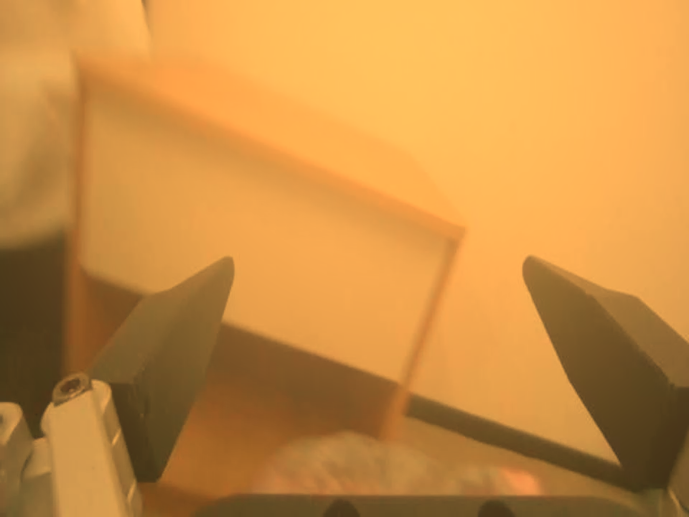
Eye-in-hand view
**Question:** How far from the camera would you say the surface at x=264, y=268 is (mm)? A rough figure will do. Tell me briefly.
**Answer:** Around 373 mm.

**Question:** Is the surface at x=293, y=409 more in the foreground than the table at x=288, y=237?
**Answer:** no

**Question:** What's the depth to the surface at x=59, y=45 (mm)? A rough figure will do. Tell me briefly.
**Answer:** Close to 404 mm.

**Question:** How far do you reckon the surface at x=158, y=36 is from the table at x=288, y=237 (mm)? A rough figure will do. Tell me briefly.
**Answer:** They're about 472 mm apart.

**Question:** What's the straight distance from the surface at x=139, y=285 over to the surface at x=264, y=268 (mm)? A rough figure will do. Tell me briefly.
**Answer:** About 139 mm.

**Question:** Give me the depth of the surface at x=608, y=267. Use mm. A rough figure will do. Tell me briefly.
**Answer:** About 744 mm from the camera.

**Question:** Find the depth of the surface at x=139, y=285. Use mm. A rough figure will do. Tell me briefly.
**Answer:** The camera is 381 mm from the surface at x=139, y=285.

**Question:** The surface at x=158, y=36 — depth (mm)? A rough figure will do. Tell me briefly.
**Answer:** Looks like 623 mm.

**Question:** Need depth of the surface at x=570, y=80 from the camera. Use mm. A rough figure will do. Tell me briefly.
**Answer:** 643 mm or so.

